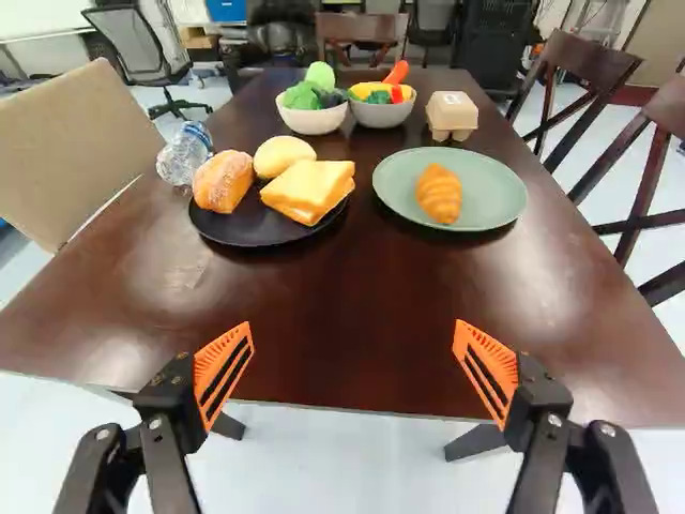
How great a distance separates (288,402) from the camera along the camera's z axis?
23.1cm

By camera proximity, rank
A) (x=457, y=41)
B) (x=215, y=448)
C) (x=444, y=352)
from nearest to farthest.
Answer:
(x=444, y=352)
(x=215, y=448)
(x=457, y=41)

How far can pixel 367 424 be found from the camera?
0.830 metres

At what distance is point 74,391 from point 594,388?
4.815ft

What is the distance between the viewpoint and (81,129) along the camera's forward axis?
1.887 ft

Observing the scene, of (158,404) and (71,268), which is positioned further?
(71,268)

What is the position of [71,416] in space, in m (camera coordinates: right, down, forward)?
(-0.983, 0.512, 0.857)

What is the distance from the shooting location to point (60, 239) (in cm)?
56.9

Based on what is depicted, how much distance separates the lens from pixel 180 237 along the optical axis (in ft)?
1.220

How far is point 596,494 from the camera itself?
88 millimetres

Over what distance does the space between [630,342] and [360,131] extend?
608mm

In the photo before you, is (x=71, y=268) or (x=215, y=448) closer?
(x=71, y=268)

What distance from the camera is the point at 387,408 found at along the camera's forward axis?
0.227m

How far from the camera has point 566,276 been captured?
1.055ft

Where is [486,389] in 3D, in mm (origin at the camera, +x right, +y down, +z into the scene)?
(73, 65, 139)

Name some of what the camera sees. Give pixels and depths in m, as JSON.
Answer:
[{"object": "croissant", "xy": [438, 194], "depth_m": 0.382}, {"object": "round bun", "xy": [283, 154], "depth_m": 0.433}, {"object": "bread roll", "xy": [223, 182], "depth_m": 0.381}, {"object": "round green plate", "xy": [498, 200], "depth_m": 0.417}, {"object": "dark table", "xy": [353, 322], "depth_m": 0.282}, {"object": "black plate", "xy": [248, 235], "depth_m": 0.370}]

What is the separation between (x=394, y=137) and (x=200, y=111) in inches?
117.32

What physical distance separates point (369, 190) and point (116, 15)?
2.680 m
